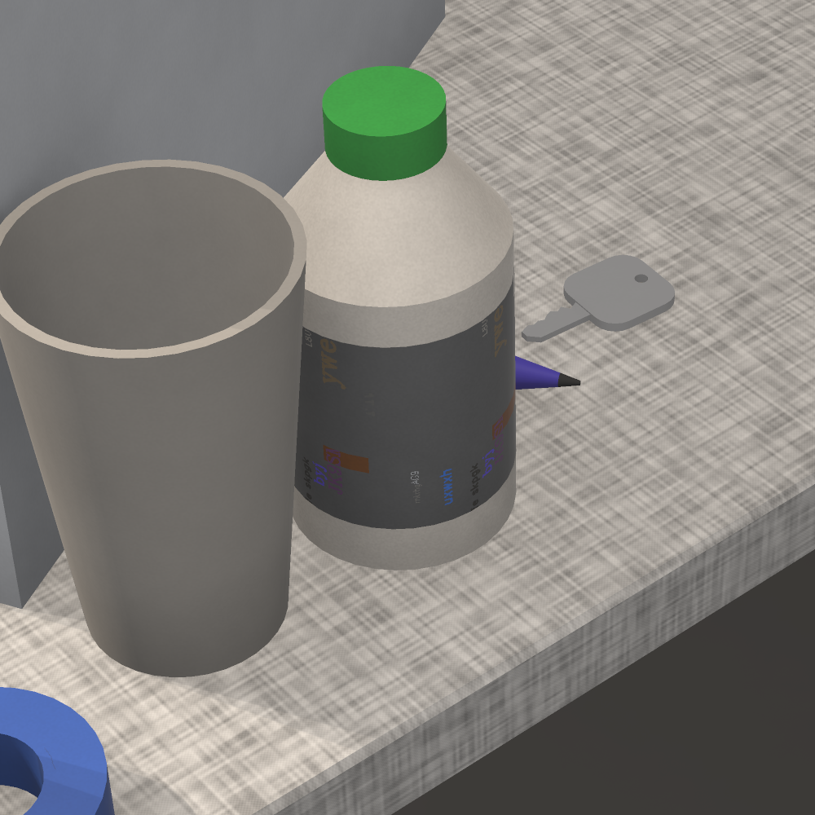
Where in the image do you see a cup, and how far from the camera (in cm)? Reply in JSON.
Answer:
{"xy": [167, 422], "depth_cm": 62.7}

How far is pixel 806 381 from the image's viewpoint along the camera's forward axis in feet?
2.539

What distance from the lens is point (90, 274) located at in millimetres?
677

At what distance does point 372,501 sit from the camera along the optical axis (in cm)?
70.6

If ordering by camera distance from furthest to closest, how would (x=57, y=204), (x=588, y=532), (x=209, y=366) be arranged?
(x=588, y=532) → (x=57, y=204) → (x=209, y=366)

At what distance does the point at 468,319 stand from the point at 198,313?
0.227 ft

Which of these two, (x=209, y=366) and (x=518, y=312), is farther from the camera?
(x=518, y=312)

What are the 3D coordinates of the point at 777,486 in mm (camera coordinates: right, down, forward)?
(100, 21, 741)

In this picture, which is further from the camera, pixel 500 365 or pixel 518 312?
pixel 518 312

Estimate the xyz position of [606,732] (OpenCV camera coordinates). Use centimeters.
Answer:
(12.0, 19.5, 164.7)

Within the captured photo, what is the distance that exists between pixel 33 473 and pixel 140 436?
0.268 ft

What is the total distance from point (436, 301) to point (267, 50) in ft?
0.491

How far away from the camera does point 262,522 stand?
66.8 centimetres

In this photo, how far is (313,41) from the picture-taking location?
81.6cm

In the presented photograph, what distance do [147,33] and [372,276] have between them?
0.098 meters

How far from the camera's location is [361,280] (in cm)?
66.4

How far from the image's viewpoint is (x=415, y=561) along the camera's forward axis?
2.361 ft

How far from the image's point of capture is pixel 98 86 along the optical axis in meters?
0.687
